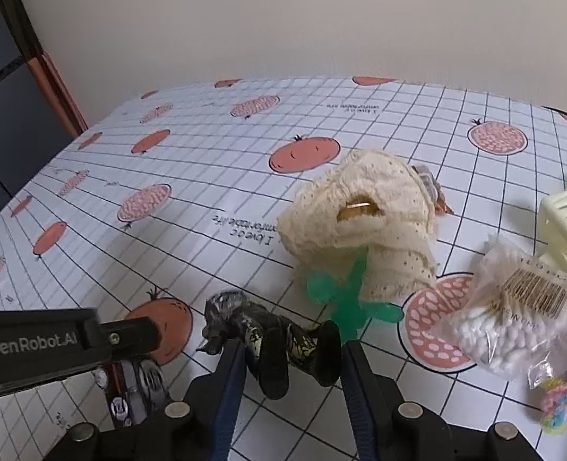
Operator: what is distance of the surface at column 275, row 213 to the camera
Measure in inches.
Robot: Roughly 10.4 in.
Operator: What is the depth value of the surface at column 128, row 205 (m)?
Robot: 0.350 m or so.
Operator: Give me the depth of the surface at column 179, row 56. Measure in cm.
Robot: That's 70.9 cm.
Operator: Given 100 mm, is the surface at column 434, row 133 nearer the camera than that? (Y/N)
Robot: N
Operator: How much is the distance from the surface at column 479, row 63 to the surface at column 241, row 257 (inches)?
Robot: Close to 16.8 in.
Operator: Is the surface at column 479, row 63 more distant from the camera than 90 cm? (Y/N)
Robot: N
